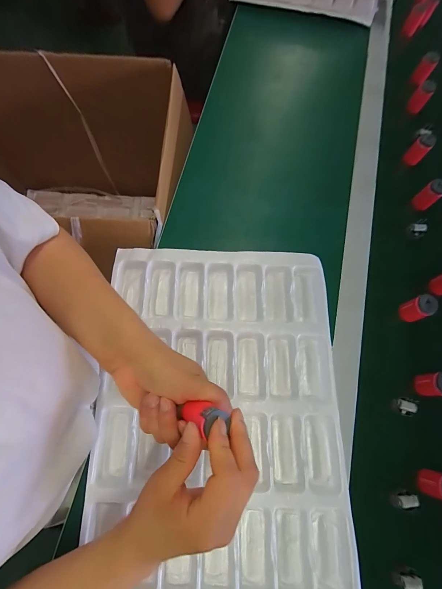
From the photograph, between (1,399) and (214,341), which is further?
(214,341)

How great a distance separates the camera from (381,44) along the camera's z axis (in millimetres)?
701

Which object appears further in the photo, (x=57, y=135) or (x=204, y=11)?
(x=204, y=11)

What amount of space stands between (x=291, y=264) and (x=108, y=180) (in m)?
0.625

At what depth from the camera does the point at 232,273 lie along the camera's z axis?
43.0 cm

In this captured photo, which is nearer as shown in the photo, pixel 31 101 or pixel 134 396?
pixel 134 396

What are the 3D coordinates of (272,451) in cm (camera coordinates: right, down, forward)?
(6.4, 20.6, 33.8)

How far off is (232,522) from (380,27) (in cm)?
95.0

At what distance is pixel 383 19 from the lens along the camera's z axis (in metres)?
0.697

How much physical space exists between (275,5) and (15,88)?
59.2 cm

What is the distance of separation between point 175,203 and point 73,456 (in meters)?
0.460

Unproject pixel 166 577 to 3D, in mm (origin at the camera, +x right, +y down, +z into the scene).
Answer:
(-64, 334, 277)

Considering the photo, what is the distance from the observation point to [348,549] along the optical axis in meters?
0.308

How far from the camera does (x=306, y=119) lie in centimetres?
59.0

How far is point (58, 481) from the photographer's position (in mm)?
220

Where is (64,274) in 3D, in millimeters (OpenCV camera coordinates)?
(-172, -18, 287)

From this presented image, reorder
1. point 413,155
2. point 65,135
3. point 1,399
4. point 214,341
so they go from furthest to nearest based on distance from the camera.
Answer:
1. point 65,135
2. point 413,155
3. point 214,341
4. point 1,399

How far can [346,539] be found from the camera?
311 millimetres

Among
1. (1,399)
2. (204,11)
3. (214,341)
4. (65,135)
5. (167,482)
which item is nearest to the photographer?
(1,399)

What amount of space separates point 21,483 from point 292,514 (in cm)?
30.7

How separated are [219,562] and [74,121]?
88.1 cm

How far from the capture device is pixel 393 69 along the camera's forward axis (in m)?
0.763

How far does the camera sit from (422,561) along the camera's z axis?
349mm
